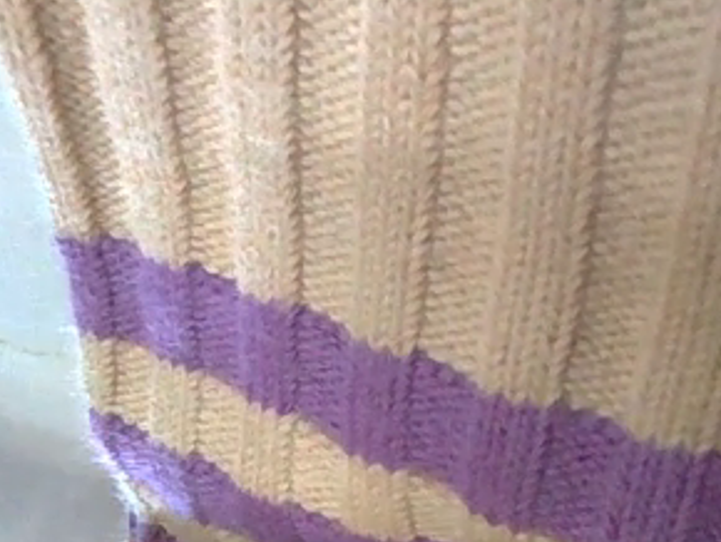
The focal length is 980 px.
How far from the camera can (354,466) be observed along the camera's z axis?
8.4 cm

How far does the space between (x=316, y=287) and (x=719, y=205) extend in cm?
3.4

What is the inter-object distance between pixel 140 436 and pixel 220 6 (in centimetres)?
4.6

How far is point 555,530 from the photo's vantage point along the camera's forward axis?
0.237ft

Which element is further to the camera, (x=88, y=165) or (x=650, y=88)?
(x=88, y=165)

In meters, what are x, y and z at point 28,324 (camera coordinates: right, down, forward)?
(-0.040, 0.007, 0.127)

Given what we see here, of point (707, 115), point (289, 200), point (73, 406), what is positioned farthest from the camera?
point (73, 406)

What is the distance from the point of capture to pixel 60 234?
9.3 centimetres

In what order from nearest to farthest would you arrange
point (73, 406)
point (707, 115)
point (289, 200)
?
point (707, 115), point (289, 200), point (73, 406)

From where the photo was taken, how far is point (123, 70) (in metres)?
0.081

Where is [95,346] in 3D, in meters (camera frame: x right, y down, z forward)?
(-0.025, 0.007, 0.099)

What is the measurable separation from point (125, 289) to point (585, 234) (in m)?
0.047

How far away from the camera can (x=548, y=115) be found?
61 mm

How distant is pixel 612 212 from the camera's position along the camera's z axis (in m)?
0.061

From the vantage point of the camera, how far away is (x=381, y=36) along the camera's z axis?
0.066 meters

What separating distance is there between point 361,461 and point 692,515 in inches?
1.14

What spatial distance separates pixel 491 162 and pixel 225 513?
5.0cm

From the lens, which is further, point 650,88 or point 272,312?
point 272,312

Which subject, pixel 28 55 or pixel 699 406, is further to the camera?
pixel 28 55

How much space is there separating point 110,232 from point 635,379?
0.049 meters

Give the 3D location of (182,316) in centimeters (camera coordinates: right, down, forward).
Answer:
(-1.5, 0.4, 9.0)

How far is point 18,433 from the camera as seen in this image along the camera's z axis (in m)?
0.141

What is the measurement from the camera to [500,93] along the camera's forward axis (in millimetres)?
63
